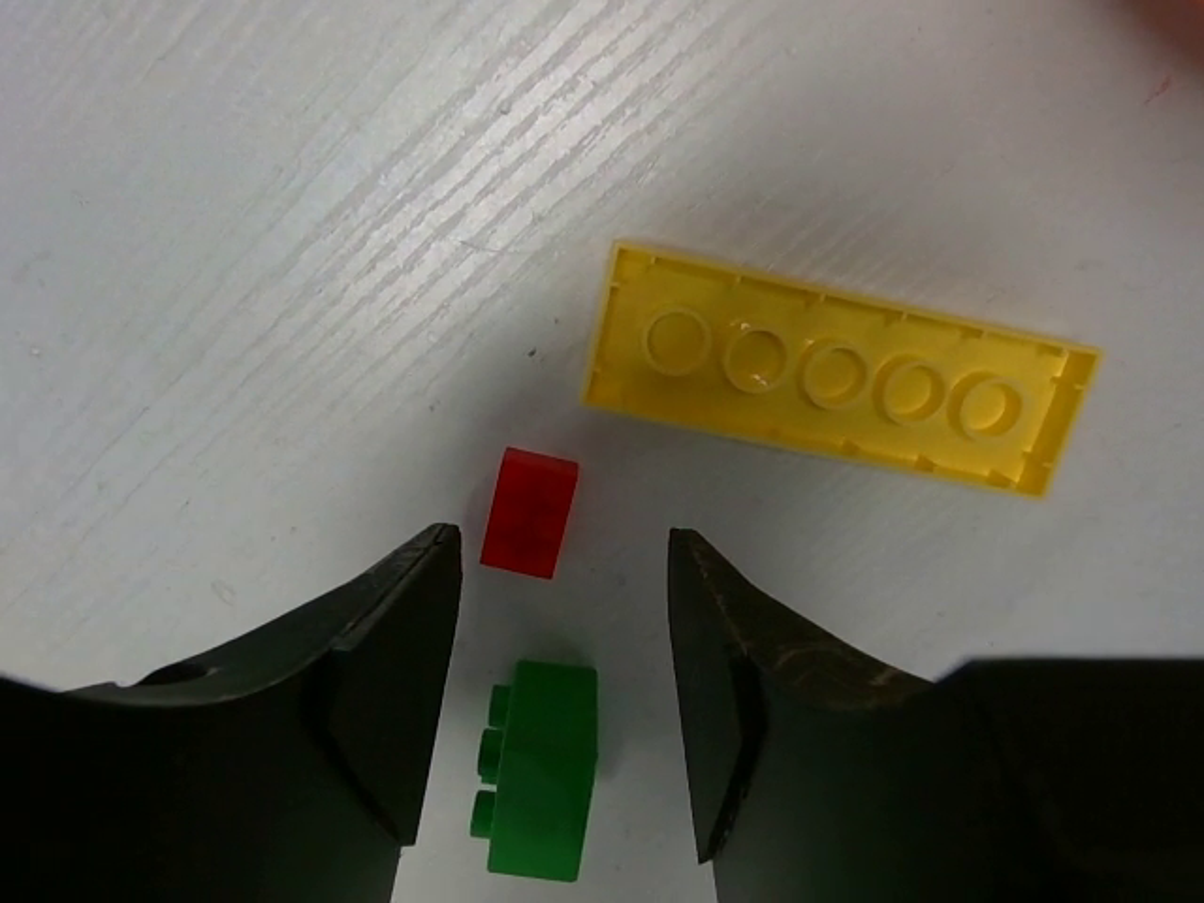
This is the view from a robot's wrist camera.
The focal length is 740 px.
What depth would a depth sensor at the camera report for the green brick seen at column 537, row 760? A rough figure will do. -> 6 inches.
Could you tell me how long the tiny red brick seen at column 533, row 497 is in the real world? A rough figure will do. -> 1 inch.
